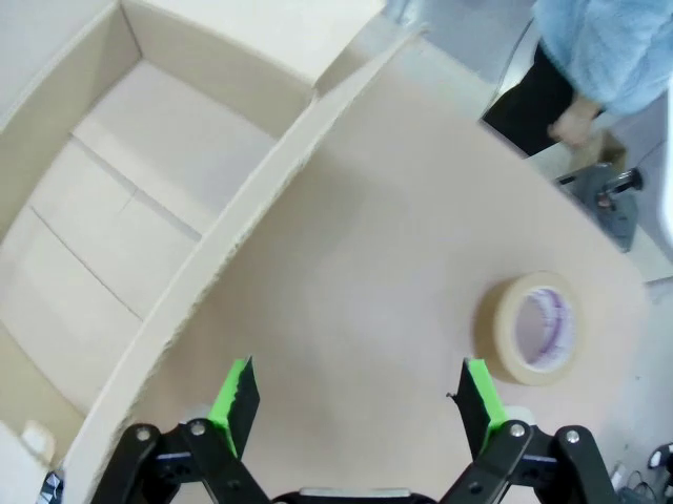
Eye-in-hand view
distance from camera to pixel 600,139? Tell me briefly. About 53.2 inches.
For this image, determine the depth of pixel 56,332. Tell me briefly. It's roughly 11.7 inches from the lens.
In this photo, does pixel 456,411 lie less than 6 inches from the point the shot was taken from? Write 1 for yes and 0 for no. 0
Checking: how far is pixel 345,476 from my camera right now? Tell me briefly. About 12.3 inches from the camera.
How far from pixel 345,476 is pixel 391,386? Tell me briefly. 3.8 inches
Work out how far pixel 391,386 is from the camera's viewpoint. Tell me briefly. It's roughly 13.2 inches from the lens.
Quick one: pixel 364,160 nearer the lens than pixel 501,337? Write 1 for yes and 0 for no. 0
